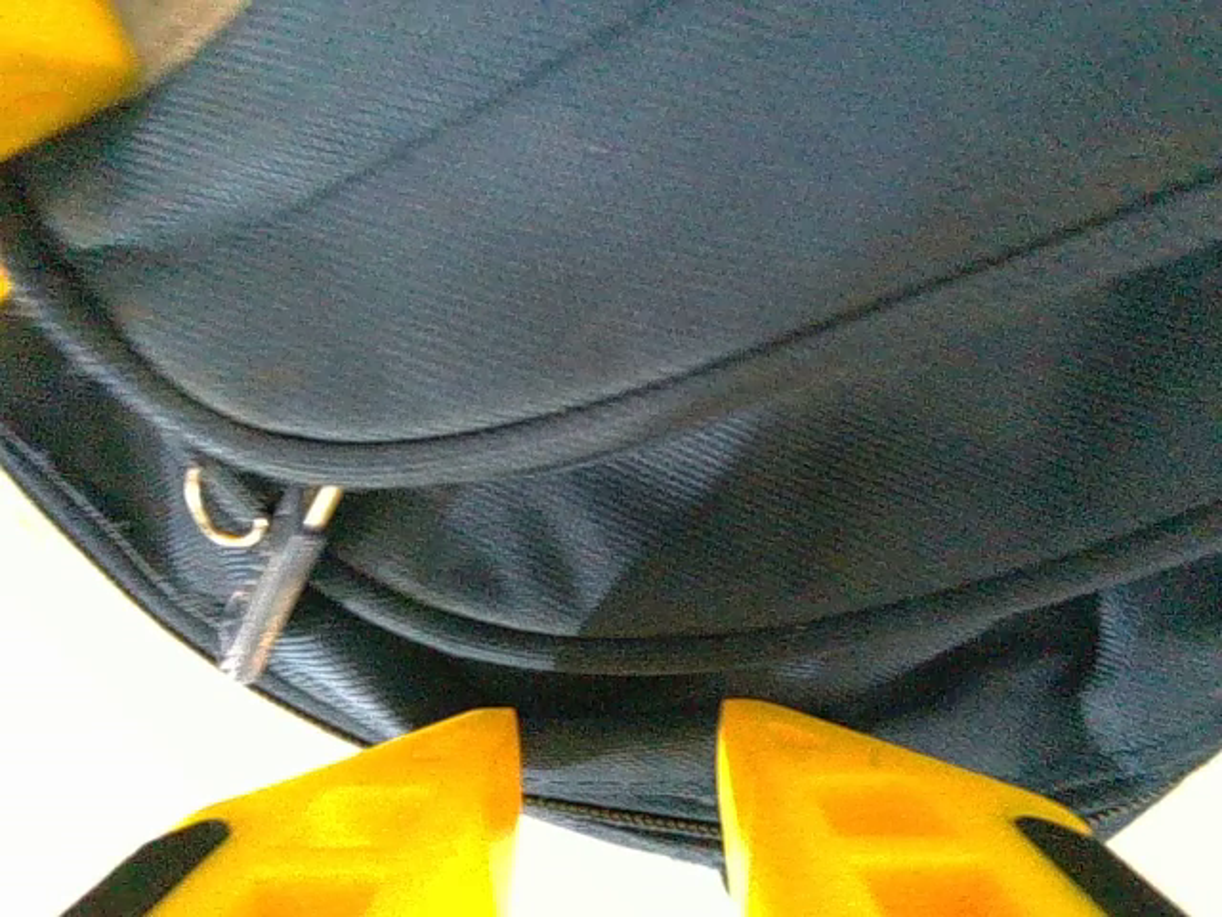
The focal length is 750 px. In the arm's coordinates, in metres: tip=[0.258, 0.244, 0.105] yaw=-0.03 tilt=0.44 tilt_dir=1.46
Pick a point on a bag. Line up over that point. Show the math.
Bag: at (722, 348)
Where the gripper would land: (622, 741)
Error right in the image ≈ 0.009 m
Error up in the image ≈ 0.045 m
Image right, in the arm's axes = (cos(yaw), sin(yaw)) = (cos(-0.03), sin(-0.03)) = (1.000, -0.030)
Image up, in the arm's axes = (-sin(yaw), cos(yaw)) = (0.030, 1.000)
Move = error right × image right + error up × image up = 0.009 × (1.000, -0.030) + 0.045 × (0.030, 1.000) = (0.010, 0.045) m
Goal = tip + move = (0.258, 0.244) + (0.010, 0.045) = (0.268, 0.289) m
Length of the move = √(0.010² + 0.045²) = 0.046 m
Lined up before moving (within 0.02 m)? 0.046 ≥ 0.02, so no
